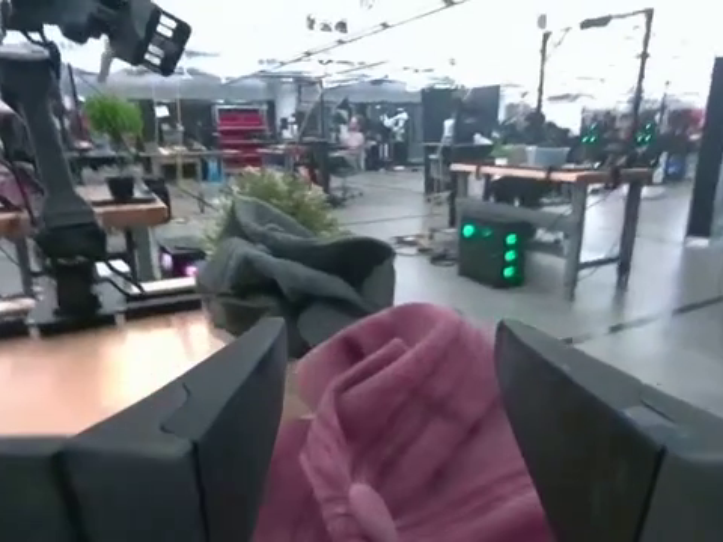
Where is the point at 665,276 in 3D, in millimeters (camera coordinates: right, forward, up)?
(2003, 3301, -35)

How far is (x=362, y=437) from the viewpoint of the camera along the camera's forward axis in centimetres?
13.6

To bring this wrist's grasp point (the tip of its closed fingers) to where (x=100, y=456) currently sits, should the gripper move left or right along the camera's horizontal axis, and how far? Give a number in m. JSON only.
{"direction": "left", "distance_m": 0.028}

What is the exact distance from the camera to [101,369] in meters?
0.57

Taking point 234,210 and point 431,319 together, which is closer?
point 431,319

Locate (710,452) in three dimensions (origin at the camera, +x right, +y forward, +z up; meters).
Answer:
(0.040, 0.058, -0.021)

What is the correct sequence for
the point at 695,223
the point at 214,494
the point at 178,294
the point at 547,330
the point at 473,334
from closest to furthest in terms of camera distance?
the point at 214,494
the point at 473,334
the point at 178,294
the point at 547,330
the point at 695,223

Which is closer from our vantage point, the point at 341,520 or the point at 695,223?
the point at 341,520

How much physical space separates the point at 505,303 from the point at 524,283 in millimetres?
401

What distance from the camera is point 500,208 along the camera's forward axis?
351.8cm

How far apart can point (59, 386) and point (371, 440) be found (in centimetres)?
52.8

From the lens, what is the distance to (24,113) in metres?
0.64

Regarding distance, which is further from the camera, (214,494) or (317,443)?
(317,443)

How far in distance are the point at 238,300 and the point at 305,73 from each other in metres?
4.85

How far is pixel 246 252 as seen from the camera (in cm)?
38.3

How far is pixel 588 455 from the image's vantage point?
0.07 meters

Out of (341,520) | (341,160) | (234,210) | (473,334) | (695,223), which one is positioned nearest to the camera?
(341,520)

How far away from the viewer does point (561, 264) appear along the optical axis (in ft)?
11.73

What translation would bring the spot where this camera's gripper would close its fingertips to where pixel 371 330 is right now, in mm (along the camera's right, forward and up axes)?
(-3, 67, -4)

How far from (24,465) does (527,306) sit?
3.00 metres

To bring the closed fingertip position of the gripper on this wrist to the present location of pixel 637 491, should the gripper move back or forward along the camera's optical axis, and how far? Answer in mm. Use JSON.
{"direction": "back", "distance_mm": 46}

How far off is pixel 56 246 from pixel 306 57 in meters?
4.60

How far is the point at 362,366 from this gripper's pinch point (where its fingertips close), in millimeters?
45

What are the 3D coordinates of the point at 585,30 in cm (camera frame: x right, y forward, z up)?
(171.1, 378.3, 184.0)

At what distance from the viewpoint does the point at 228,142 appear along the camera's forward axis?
472.6cm

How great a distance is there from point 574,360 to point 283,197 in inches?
22.75

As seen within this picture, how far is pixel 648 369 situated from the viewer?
2.17m
